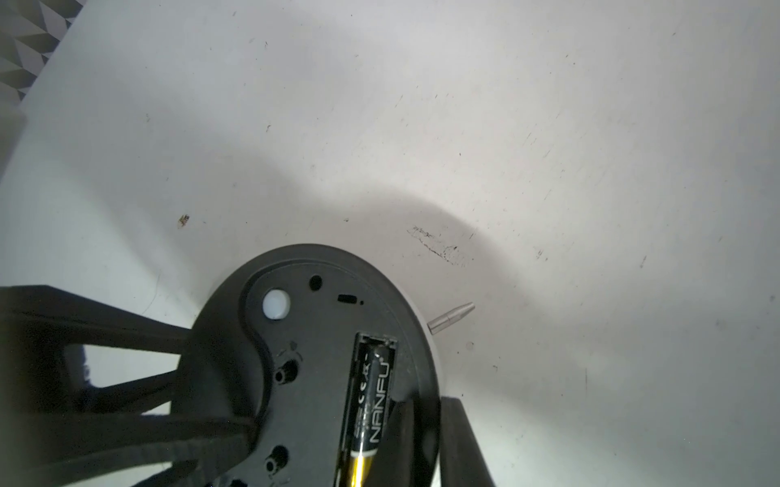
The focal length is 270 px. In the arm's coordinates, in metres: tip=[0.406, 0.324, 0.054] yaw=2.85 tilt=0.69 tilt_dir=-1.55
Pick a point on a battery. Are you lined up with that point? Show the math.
Battery: at (367, 411)
Where the gripper would land if lowered straight down: (401, 405)
Error right in the picture: about -0.012 m
Error up in the picture: about -0.002 m
Picture right, in the arm's axes = (cos(yaw), sin(yaw)) = (cos(2.85), sin(2.85)) = (-0.958, 0.287)
Picture up, in the arm's axes = (-sin(yaw), cos(yaw)) = (-0.287, -0.958)
Move = error right * picture right + error up * picture up = -0.012 * (-0.958, 0.287) + (-0.002) * (-0.287, -0.958) = (0.012, -0.002) m
Goal = tip + move = (0.406, 0.324) + (0.012, -0.002) = (0.418, 0.322) m
Distance to move = sqrt(0.012^2 + (-0.002)^2) = 0.012 m
Lined up (within 0.02 m)? 0.012 < 0.02, so yes
